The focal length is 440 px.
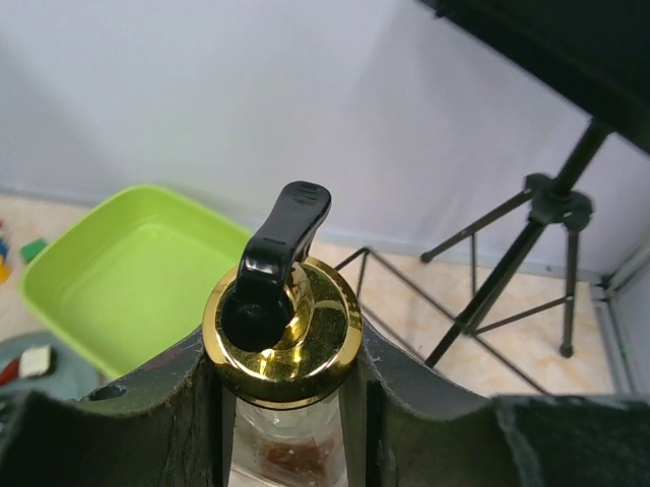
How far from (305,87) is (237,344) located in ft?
1.80

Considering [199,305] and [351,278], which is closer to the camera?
[199,305]

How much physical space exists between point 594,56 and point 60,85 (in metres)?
0.68

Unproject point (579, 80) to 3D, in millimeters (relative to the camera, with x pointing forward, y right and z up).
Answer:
(325, 183, 118)

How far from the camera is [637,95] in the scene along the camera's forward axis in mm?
307

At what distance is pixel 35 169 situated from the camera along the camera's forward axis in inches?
30.99

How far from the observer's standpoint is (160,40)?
1.854ft

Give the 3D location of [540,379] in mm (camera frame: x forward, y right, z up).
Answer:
(641, 308, -196)

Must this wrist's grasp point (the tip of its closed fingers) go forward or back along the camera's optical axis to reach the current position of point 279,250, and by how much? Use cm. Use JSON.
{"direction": "back", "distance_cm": 5.9}

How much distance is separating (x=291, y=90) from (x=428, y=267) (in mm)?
369

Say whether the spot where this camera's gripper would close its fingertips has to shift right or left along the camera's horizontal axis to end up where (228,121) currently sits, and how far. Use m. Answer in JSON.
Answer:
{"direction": "left", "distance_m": 0.134}

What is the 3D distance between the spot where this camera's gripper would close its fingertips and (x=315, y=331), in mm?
48

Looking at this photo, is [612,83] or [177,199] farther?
[177,199]

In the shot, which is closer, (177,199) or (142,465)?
(142,465)

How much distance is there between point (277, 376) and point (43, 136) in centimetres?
81.2

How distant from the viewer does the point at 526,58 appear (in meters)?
0.34

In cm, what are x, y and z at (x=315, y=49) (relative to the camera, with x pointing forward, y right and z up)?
(54.9, -1.3, 24.3)

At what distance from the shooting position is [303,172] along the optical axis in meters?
0.70

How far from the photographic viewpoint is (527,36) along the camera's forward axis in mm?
353

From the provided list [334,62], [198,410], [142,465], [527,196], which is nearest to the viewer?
[142,465]

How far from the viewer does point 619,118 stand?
0.30 meters

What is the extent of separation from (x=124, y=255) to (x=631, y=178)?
78.8 cm

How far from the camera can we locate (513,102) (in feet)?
1.87

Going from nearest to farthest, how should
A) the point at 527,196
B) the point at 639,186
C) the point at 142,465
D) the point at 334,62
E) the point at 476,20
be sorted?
1. the point at 142,465
2. the point at 476,20
3. the point at 527,196
4. the point at 334,62
5. the point at 639,186

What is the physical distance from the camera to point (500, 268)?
484mm

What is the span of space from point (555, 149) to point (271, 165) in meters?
0.41

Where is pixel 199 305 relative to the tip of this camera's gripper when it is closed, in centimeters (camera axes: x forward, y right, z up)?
(53.4, -18.6, -7.7)
